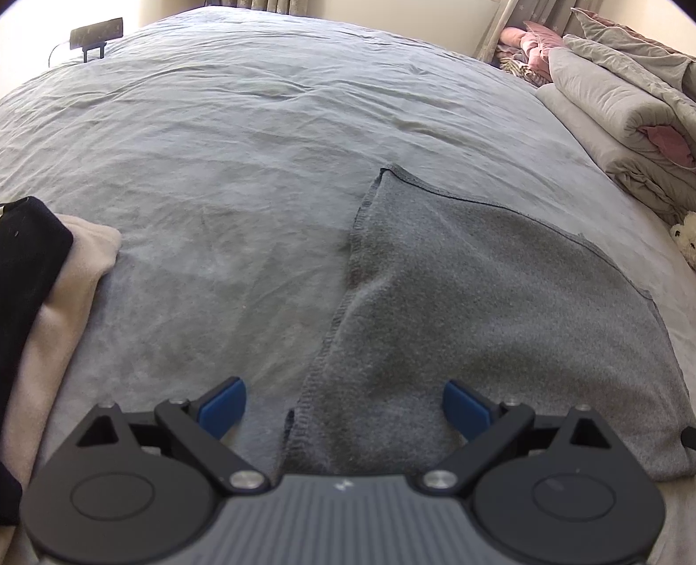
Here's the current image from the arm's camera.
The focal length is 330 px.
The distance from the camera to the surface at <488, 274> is 214 mm.
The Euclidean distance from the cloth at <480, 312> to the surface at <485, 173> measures 218 mm.
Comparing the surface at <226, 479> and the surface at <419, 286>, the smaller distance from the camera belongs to the surface at <226, 479>.
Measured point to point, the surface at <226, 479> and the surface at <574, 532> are 69 mm apart.
